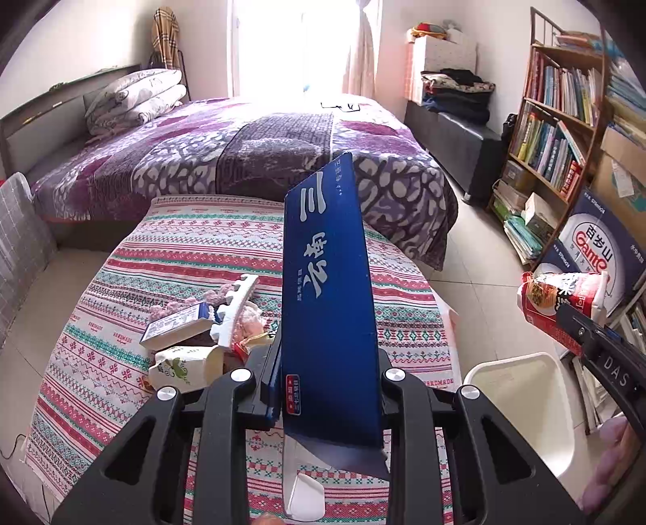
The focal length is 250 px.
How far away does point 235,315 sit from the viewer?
0.838ft

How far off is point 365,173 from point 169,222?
0.42m

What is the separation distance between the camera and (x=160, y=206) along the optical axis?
48.7cm

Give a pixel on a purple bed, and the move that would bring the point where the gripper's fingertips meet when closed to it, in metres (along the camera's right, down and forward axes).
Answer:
(242,154), offset (-0.170, -0.291, 0.373)

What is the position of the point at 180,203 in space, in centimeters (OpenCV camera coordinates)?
(-31.0, -14.4, 48.7)

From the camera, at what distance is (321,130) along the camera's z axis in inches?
24.75

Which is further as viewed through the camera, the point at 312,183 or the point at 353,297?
the point at 312,183

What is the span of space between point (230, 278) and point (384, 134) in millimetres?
597

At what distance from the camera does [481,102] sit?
1176mm

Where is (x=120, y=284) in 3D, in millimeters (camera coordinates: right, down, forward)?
(-336, 28, 326)

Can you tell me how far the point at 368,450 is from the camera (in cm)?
6.0

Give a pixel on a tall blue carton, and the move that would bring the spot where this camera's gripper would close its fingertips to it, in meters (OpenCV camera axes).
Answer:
(329, 307), offset (0.004, -0.021, -0.046)

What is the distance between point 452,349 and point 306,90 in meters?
2.60

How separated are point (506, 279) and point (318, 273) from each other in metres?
0.97

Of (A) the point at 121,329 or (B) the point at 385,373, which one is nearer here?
(B) the point at 385,373

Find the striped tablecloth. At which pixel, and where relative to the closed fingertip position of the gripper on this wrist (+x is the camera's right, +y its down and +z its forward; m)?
[194,250], offset (-0.204, -0.062, 0.245)

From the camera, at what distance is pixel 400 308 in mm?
322

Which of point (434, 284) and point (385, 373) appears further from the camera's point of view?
point (434, 284)

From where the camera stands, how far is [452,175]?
1.21m

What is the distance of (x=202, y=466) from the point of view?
0.131 ft

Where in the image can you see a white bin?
(521, 400)
